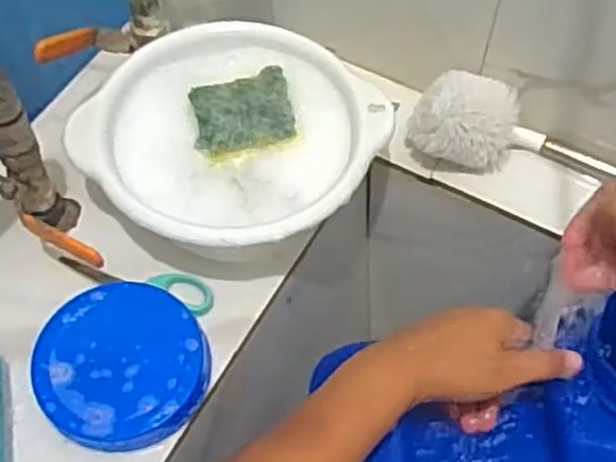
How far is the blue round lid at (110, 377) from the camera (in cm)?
53.2
